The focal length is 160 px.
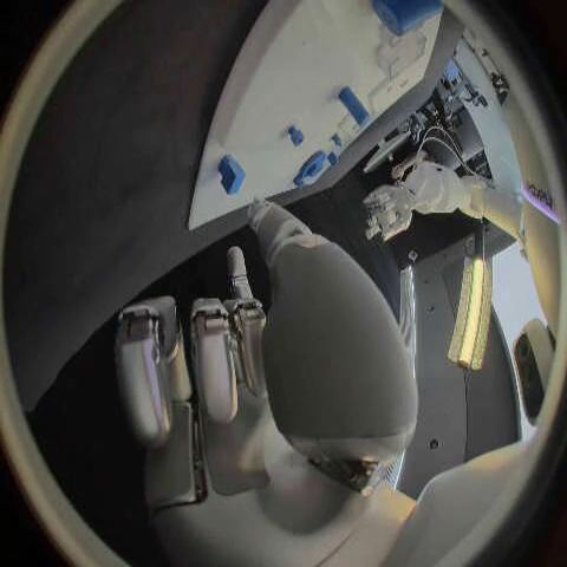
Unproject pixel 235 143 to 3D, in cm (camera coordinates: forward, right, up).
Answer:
(10.9, -3.5, 9.2)

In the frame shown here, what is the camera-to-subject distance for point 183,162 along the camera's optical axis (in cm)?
10.7

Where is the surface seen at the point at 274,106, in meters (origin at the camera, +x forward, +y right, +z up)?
(0.099, -0.004, 0.114)

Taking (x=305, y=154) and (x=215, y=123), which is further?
(x=305, y=154)

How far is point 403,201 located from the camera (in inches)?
12.81

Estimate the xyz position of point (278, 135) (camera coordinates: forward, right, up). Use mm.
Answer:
(134, -1, 119)

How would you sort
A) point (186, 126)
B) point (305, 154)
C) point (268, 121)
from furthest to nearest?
point (305, 154), point (268, 121), point (186, 126)

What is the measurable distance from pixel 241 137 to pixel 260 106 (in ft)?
0.084

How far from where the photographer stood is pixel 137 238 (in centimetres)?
12.6

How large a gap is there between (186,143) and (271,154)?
0.113m

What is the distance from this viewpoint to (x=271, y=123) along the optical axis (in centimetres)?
11.4

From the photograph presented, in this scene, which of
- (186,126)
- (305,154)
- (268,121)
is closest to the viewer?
(186,126)

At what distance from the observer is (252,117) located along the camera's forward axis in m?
0.096

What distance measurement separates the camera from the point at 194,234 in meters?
0.224

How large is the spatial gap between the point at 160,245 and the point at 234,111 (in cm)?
16.0

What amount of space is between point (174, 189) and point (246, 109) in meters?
0.090

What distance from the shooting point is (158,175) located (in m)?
0.097

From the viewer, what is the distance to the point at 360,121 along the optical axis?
0.122 m

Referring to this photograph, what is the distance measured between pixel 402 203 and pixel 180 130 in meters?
0.472

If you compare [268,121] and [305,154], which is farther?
[305,154]

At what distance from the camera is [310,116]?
138 mm

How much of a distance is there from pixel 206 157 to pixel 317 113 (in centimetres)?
12.9
